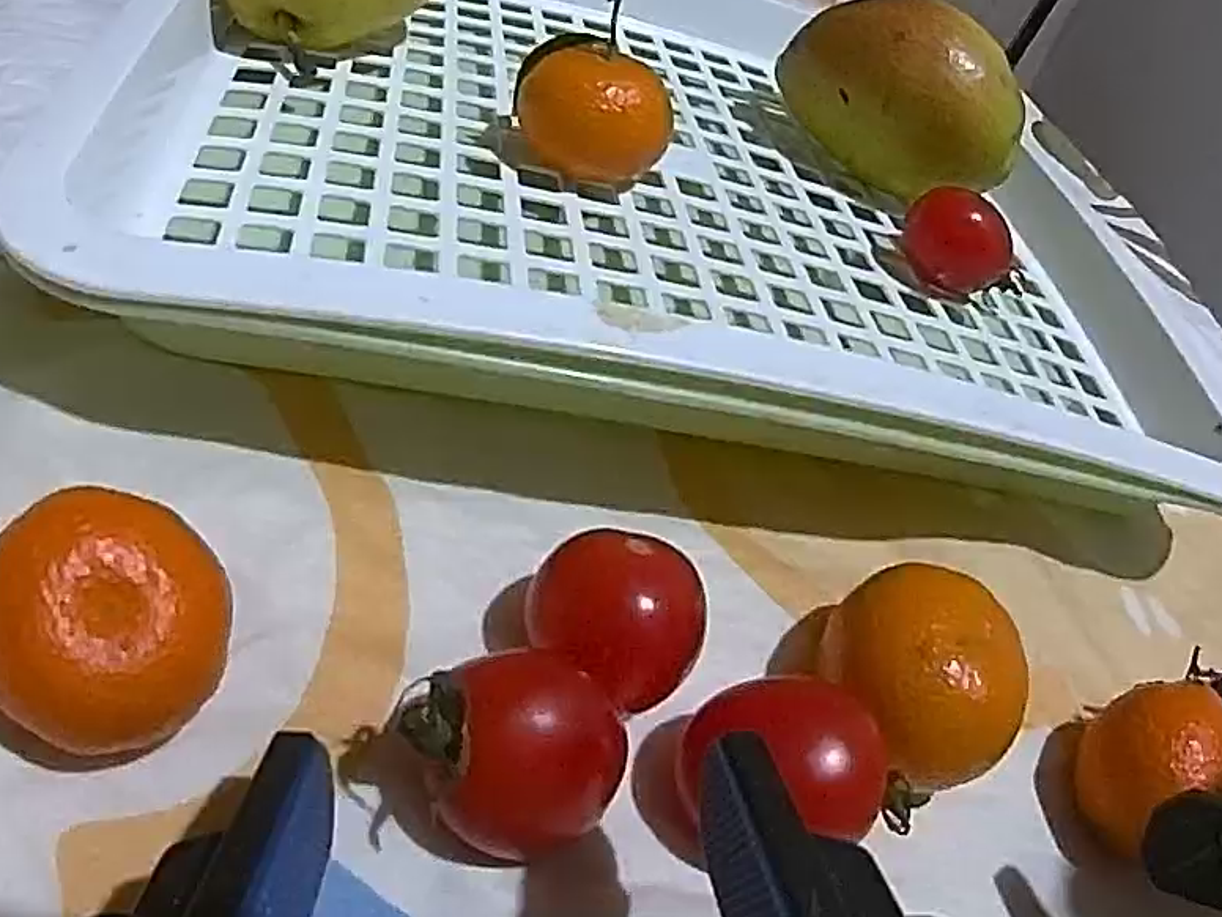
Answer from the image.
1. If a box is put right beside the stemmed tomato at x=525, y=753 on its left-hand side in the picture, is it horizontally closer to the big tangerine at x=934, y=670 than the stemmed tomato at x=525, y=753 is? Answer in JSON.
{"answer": "no"}
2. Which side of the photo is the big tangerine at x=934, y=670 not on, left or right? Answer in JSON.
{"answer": "left"}
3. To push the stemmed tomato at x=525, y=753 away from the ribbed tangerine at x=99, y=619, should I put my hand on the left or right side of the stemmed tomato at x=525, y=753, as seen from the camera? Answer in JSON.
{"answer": "left"}
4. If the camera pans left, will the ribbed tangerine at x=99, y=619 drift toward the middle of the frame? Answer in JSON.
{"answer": "yes"}
